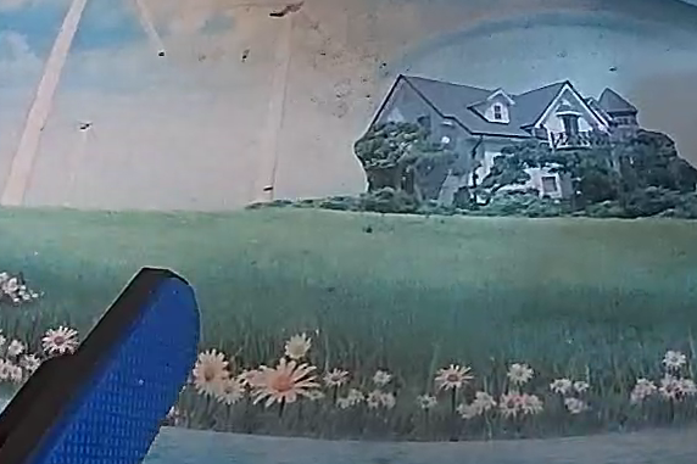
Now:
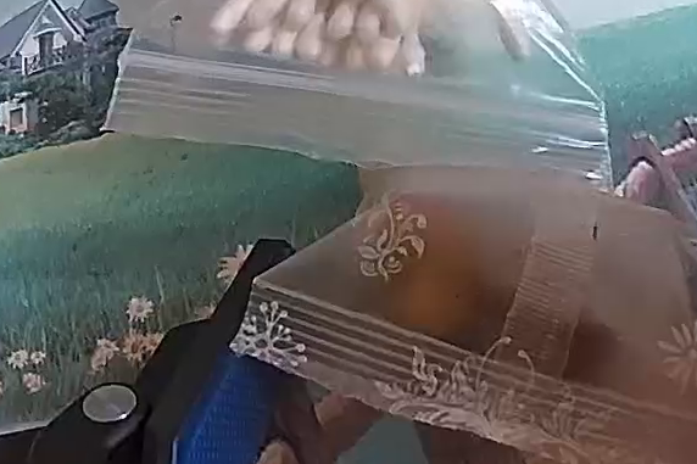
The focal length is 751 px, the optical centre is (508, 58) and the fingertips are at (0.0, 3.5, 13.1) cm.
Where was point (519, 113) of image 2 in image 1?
out of view
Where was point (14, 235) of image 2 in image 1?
[556, 285]
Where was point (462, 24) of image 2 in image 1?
out of view
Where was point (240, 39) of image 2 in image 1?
out of view
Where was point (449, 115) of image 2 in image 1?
out of view
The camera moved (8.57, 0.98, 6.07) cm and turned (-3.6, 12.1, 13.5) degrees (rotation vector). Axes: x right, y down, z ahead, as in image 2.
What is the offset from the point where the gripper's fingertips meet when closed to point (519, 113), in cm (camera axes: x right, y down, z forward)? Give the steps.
Same point in image 1: out of view, so can't triangulate
Depth ≈ 11.9 cm
Right of the camera = (x - centre x) * depth / focal length = (519 - 508) * 11.9 / 751 = 0.2 cm
Down from the camera = (y - centre y) * depth / focal length = (113 - 58) * 11.9 / 751 = 0.9 cm
From the fingertips = (right, down, depth) - fingertips = (0.2, 0.9, 11.9) - (0.0, 3.5, 13.1) = (0.2, -2.6, -1.2) cm
Between the fingers? no
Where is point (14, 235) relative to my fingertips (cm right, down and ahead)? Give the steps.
Same point in image 1: (556, 285)
Lens distortion: too large to triangulate
Depth ≈ 12.6 cm
Right of the camera ≈ -10.1 cm
Down from the camera ≈ 3.6 cm
From the fingertips = (right, down, depth) - fingertips = (-10.1, 3.6, 12.6) - (0.0, 3.5, 13.1) = (-10.1, 0.1, -0.5) cm
Between the fingers? no
